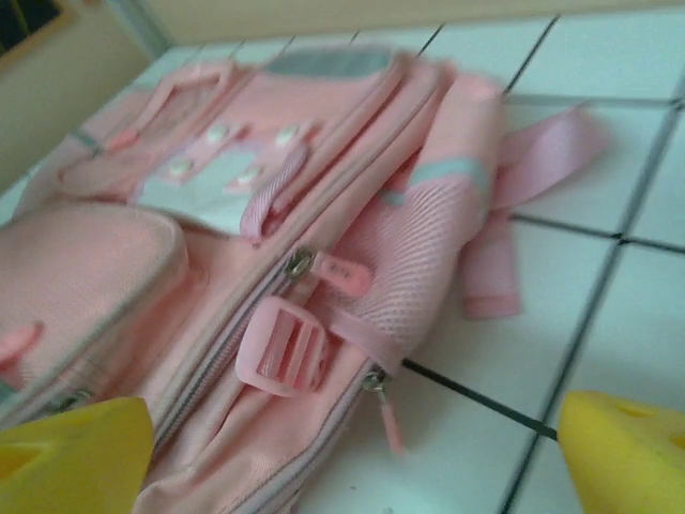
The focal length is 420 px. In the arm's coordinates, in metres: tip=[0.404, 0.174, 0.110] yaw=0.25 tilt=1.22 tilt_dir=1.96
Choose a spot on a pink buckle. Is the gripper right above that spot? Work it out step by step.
Pink buckle: at (284, 343)
Where the gripper would land: (440, 511)
Error right in the image ~ -0.039 m
Error up in the image ~ 0.047 m
Image right, in the arm's axes = (cos(yaw), sin(yaw)) = (cos(0.25), sin(0.25)) = (0.969, 0.247)
Image up, in the arm's axes = (-sin(yaw), cos(yaw)) = (-0.247, 0.969)
Move = error right * image right + error up * image up = -0.039 * (0.969, 0.247) + 0.047 * (-0.247, 0.969) = (-0.049, 0.036) m
Target = tip + move = (0.404, 0.174) + (-0.049, 0.036) = (0.355, 0.210) m
Length of the move = sqrt((-0.049)**2 + 0.036**2) = 0.061 m
Lined up (within 0.02 m)? 0.061 >= 0.02, so no
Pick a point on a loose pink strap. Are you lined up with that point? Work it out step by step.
Loose pink strap: at (535, 161)
Where the gripper would land: (440, 511)
Error right in the image ~ 0.080 m
Error up in the image ~ 0.150 m
Image right, in the arm's axes = (cos(yaw), sin(yaw)) = (cos(0.25), sin(0.25)) = (0.969, 0.247)
Image up, in the arm's axes = (-sin(yaw), cos(yaw)) = (-0.247, 0.969)
Move = error right * image right + error up * image up = 0.080 * (0.969, 0.247) + 0.150 * (-0.247, 0.969) = (0.040, 0.165) m
Target = tip + move = (0.404, 0.174) + (0.040, 0.165) = (0.444, 0.339) m
Length of the move = sqrt(0.040**2 + 0.165**2) = 0.170 m
Lined up (within 0.02 m)? 0.170 >= 0.02, so no
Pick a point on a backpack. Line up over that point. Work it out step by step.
Backpack: at (214, 268)
Where the gripper would land: (440, 511)
Error right in the image ~ -0.074 m
Error up in the image ~ 0.089 m
Image right, in the arm's axes = (cos(yaw), sin(yaw)) = (cos(0.25), sin(0.25)) = (0.969, 0.247)
Image up, in the arm's axes = (-sin(yaw), cos(yaw)) = (-0.247, 0.969)
Move = error right * image right + error up * image up = -0.074 * (0.969, 0.247) + 0.089 * (-0.247, 0.969) = (-0.094, 0.068) m
Target = tip + move = (0.404, 0.174) + (-0.094, 0.068) = (0.310, 0.242) m
Length of the move = sqrt((-0.094)**2 + 0.068**2) = 0.116 m
Lined up before moving (within 0.02 m)? 0.116 >= 0.02, so no
